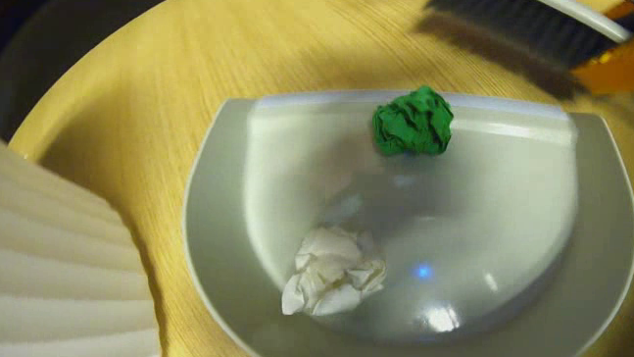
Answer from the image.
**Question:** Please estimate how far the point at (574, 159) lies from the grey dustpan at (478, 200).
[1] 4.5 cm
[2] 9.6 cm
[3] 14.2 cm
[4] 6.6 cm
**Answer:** 4

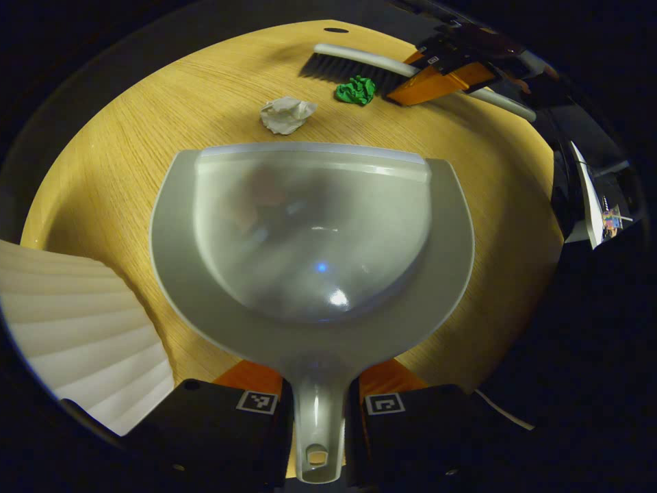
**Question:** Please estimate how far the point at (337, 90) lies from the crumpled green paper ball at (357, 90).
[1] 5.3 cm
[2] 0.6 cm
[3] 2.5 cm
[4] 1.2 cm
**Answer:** 3

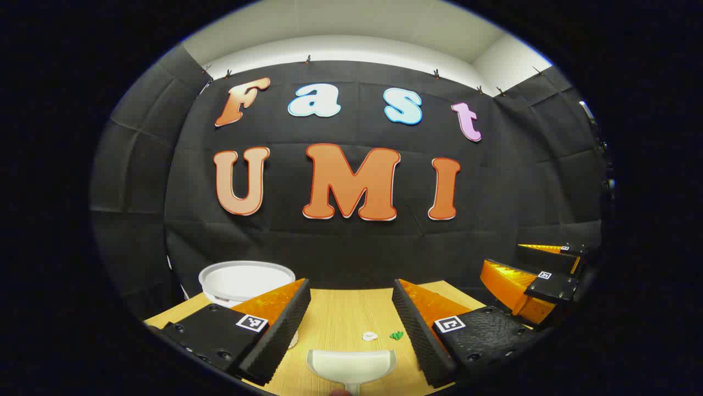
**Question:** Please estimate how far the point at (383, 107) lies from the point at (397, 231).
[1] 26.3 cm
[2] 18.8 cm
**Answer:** 1

